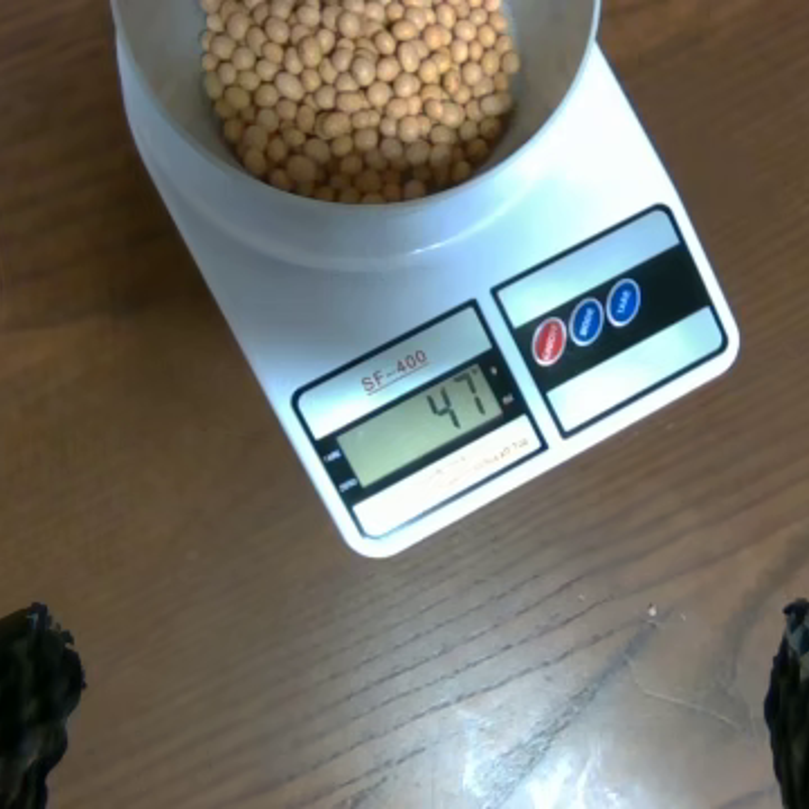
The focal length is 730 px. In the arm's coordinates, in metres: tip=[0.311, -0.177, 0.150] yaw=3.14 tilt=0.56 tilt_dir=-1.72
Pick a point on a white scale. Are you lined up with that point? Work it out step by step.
White scale: pixel (455, 367)
Where the gripper would land: (382, 550)
Error right in the picture ≈ 0.022 m
Error up in the picture ≈ 0.059 m
Picture right, in the arm's axes = (cos(yaw), sin(yaw)) = (cos(3.14), sin(3.14)) = (-1.000, 0.002)
Picture up, in the arm's axes = (-sin(yaw), cos(yaw)) = (-0.002, -1.000)
Move = error right × picture right + error up × picture up = 0.022 × (-1.000, 0.002) + 0.059 × (-0.002, -1.000) = (-0.022, -0.059) m
Target = tip + move = (0.311, -0.177) + (-0.022, -0.059) = (0.289, -0.236) m
Distance to move = √((-0.022)² + (-0.059)²) = 0.063 m
Lined up (within 0.02 m)? 0.063 ≥ 0.02, so no
